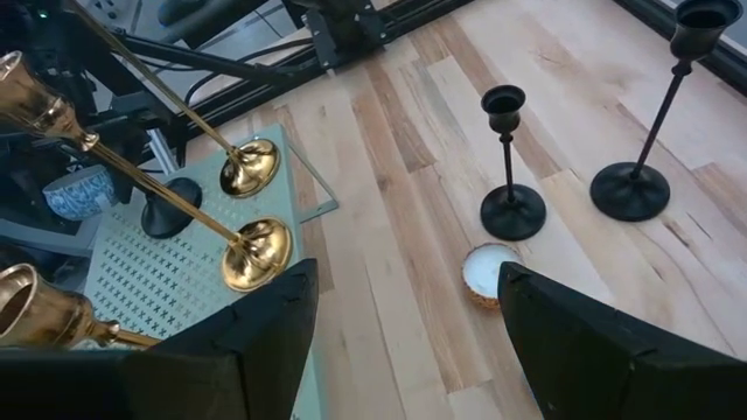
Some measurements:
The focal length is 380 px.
| end effector approach offset of the black candle stick holder seen at (628, 184) (cm) | 26.5 |
| end effector to the small bowl seen at (78, 194) axial (cm) | 25.6 |
| the black candle stick holder seen at (628, 184) left/right of gripper | right |
| the small bowl seen at (78, 194) horizontal side vs hand | left |
